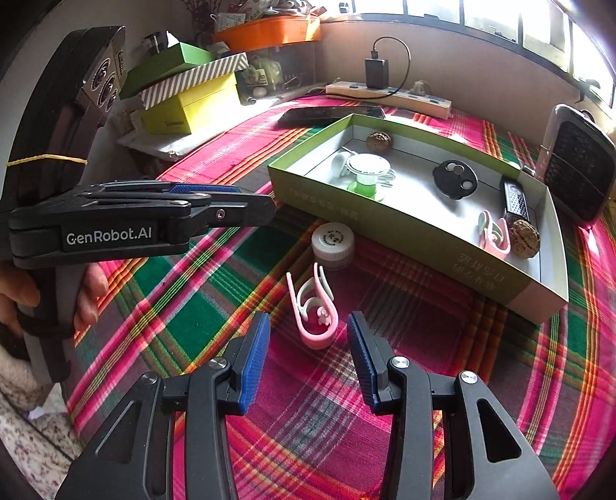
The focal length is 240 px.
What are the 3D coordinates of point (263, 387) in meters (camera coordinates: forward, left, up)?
(0.114, 0.023, -0.071)

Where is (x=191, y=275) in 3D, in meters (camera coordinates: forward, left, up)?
(0.169, 0.089, -0.013)

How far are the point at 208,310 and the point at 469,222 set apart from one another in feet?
0.704

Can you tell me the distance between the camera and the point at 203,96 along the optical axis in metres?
0.359

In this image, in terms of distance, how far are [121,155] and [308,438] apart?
112.8cm

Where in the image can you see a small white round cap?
[333,240]

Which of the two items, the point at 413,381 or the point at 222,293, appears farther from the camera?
the point at 222,293

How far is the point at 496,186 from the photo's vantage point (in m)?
0.183

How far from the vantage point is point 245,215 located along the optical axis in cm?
12.2

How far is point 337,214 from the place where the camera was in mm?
168

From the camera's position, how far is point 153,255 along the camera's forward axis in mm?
72

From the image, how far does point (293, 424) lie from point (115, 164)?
112.2cm

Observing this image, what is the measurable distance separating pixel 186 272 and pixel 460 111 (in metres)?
0.574

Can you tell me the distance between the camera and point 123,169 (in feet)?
2.463

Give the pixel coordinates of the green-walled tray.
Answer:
(512, 286)

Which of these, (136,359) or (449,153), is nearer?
(136,359)

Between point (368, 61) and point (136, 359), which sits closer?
point (136, 359)

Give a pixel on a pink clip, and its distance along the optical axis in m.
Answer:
[312,312], 0.134 m

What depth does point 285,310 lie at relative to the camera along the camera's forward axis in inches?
5.63

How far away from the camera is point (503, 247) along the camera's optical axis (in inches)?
5.11
